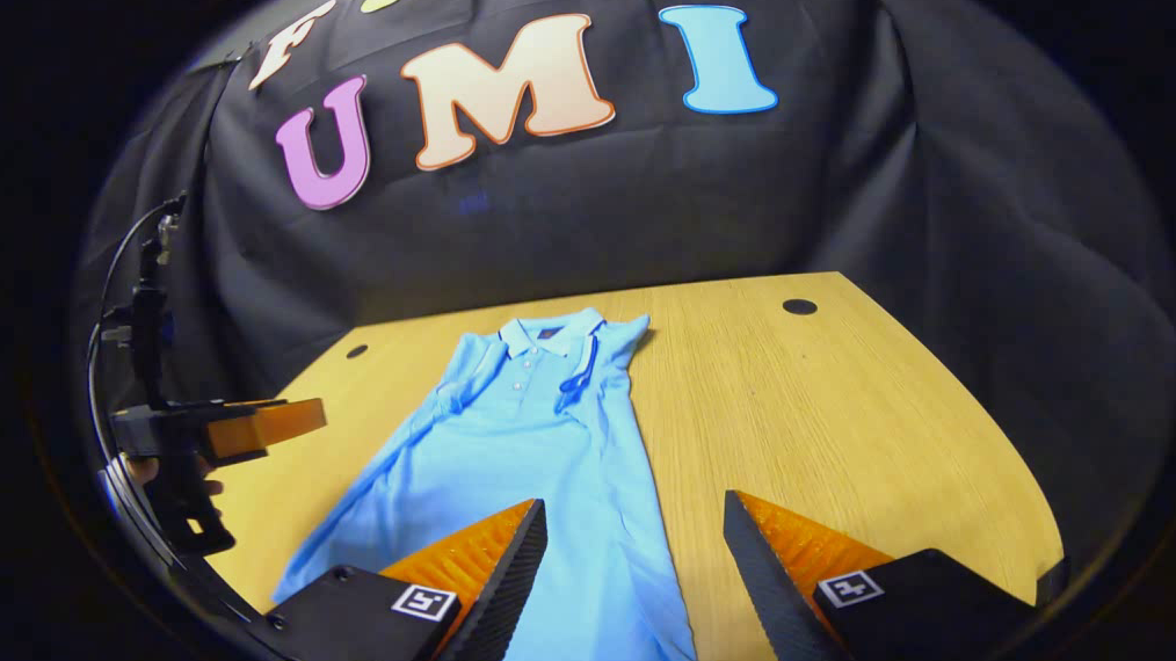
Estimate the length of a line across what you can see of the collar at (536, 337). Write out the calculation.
Physical size ≈ 14.0 cm
Opposite edges: (505, 342), (594, 329)
Size in the image = √((594 − 505)² + (342 − 329)²) = 90 px
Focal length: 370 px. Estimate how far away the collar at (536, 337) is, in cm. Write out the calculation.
Distance = focal length × physical size ÷ size in the image = 370 × 14.0 ÷ 90 = 57.6 cm
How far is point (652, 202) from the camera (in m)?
0.58
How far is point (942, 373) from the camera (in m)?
0.34
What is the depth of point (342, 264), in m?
0.57
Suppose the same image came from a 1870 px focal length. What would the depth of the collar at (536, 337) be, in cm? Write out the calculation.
Distance = focal length × physical size ÷ size in the image = 1870 × 14.0 ÷ 90 = 290.9 cm
